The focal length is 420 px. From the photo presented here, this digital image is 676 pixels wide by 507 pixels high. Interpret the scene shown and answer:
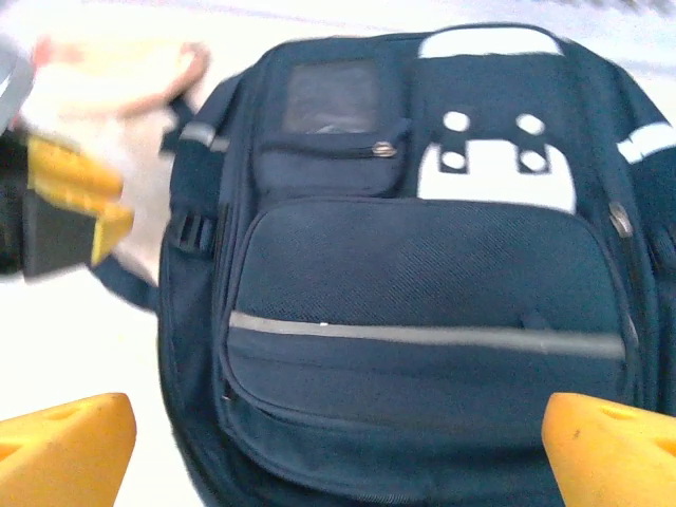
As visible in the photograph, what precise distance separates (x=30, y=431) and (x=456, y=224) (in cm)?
25.0

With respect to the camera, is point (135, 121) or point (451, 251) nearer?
point (451, 251)

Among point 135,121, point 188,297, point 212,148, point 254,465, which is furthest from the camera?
point 135,121

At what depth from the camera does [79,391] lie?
313 mm

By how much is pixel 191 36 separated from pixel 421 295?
485 millimetres

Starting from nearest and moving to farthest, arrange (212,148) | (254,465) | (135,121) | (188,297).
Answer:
(254,465) < (188,297) < (212,148) < (135,121)

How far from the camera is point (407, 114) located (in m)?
0.34

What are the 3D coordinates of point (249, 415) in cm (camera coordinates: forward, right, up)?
(24.2, -5.2, -9.2)

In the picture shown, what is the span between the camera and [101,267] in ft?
1.16

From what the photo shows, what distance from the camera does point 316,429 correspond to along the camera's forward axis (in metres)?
0.23

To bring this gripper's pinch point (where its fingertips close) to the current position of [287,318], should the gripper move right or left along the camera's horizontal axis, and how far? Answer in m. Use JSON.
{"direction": "left", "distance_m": 0.032}

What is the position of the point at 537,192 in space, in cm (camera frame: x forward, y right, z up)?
(28.3, 13.6, 4.5)

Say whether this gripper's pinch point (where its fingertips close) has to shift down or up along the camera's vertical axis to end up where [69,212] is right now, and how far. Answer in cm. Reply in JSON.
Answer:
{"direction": "up", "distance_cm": 6.1}

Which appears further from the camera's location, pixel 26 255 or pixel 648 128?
pixel 648 128

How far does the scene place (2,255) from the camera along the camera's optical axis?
0.23 m

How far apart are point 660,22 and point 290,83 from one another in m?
0.38

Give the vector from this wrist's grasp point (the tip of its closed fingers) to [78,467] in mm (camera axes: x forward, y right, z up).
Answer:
(-19, -47, -2)

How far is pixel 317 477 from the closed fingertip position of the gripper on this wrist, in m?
0.15

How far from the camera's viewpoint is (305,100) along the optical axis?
14.23 inches

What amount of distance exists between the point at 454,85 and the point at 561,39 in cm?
11.1

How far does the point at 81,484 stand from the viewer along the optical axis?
7.5 cm

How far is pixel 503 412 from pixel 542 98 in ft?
0.79

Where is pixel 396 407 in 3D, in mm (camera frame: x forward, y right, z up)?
(223, 31, -80)

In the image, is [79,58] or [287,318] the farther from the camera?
[79,58]

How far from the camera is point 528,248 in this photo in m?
0.26

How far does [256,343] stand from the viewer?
0.25 m

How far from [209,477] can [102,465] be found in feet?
0.52
